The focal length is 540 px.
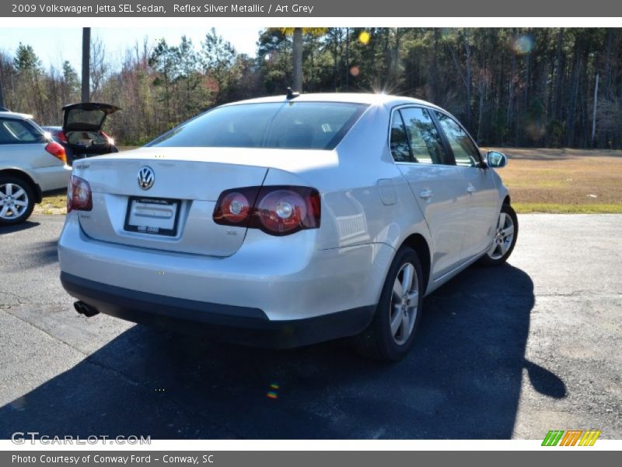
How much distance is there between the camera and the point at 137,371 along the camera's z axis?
3.26m

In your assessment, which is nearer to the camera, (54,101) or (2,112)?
(2,112)

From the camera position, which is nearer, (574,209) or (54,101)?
(574,209)

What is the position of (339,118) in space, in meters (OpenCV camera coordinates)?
(0.18, -0.72, 3.40)

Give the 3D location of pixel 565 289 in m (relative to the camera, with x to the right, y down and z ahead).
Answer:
(2.42, 0.53, 5.18)

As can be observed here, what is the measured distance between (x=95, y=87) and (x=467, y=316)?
36.7 meters

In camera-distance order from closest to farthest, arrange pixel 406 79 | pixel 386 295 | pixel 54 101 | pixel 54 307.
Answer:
pixel 386 295 < pixel 54 307 < pixel 54 101 < pixel 406 79

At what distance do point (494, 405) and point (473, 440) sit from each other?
0.41m

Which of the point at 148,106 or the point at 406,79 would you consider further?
the point at 406,79

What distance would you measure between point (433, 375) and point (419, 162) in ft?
4.68

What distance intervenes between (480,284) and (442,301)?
73 centimetres

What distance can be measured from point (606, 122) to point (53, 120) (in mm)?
51527

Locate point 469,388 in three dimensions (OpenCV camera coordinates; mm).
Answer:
(911, 888, 3121)

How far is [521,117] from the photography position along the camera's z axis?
5716 cm

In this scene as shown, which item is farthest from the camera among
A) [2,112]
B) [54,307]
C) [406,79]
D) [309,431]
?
[406,79]

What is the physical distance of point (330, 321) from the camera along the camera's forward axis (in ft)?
9.11

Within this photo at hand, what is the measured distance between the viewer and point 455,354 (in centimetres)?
362

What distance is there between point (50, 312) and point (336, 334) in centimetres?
261

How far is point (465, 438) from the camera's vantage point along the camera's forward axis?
8.57 ft

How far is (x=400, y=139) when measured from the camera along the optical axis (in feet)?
11.9

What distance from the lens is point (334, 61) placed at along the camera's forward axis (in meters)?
57.2

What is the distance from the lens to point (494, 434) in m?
2.65

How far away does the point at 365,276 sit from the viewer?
115 inches
